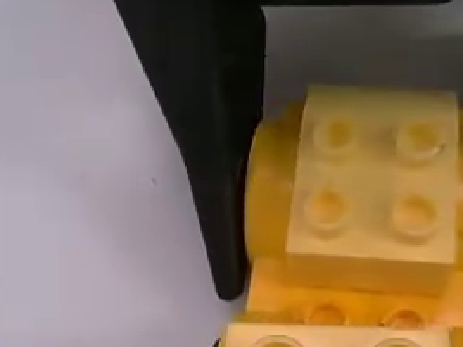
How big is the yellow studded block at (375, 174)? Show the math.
Physical size ≈ 4.1 cm
Edges: (369, 291), (380, 92)
Apparent size = sqrt((380 - 369)^2 + (291 - 92)^2) = 199 px
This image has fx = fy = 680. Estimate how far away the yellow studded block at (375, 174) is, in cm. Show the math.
Distance = focal length * physical size / apparent size = 680 * 4.1 / 199 = 14.0 cm
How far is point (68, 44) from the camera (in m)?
0.203
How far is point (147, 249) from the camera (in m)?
0.172
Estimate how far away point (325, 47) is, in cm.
19.7
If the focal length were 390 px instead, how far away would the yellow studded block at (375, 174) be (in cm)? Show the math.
Distance = focal length * physical size / apparent size = 390 * 4.1 / 199 = 8.0 cm
